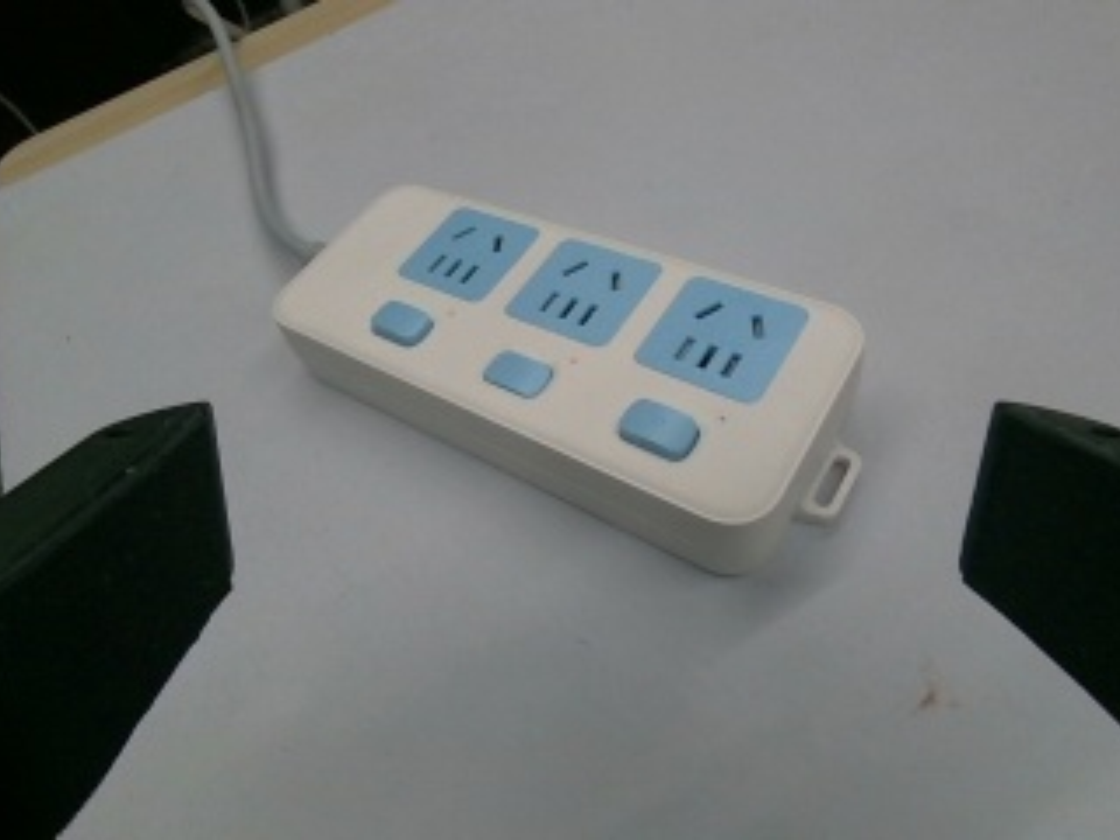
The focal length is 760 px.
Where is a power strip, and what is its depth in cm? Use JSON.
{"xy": [579, 362], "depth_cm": 19.9}
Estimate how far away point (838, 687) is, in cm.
16.8
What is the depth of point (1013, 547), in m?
0.086
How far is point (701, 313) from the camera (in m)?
0.201
